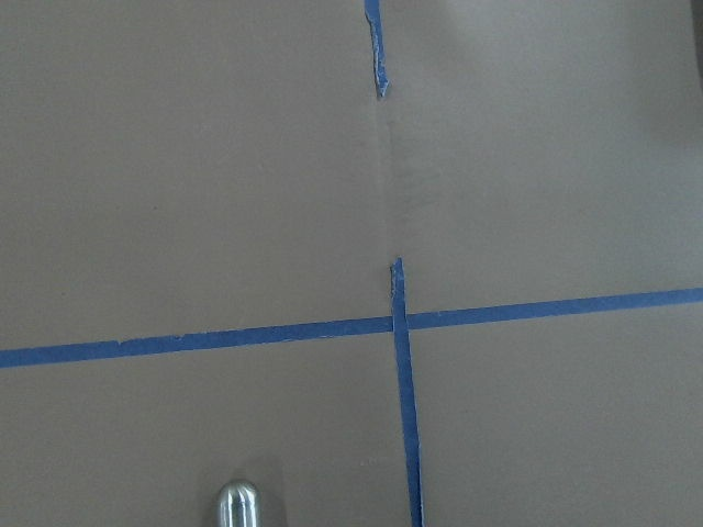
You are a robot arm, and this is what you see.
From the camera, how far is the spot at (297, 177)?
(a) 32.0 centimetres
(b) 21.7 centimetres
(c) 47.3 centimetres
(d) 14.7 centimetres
a

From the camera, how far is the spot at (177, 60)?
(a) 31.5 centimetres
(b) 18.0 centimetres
a

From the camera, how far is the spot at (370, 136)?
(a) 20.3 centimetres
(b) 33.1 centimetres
b

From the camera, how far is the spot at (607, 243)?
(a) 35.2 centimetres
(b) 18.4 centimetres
a

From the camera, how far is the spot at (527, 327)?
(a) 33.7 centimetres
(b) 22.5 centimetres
a

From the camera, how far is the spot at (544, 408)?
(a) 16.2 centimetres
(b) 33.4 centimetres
b

